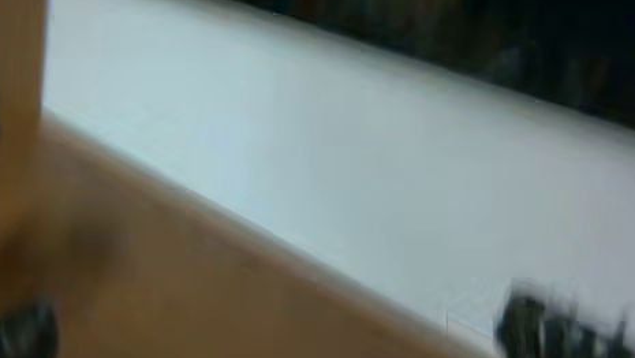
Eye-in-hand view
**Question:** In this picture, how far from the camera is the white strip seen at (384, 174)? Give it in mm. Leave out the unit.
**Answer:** 733

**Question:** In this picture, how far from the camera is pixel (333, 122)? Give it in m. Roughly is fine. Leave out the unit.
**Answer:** 0.74

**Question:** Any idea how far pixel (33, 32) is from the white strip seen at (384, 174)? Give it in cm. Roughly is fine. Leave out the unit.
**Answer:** 86

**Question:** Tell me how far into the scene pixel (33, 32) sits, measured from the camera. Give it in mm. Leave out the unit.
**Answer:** 948

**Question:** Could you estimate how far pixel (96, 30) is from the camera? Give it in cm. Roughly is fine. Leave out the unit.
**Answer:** 90

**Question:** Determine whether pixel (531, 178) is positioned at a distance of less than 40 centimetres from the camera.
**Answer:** no

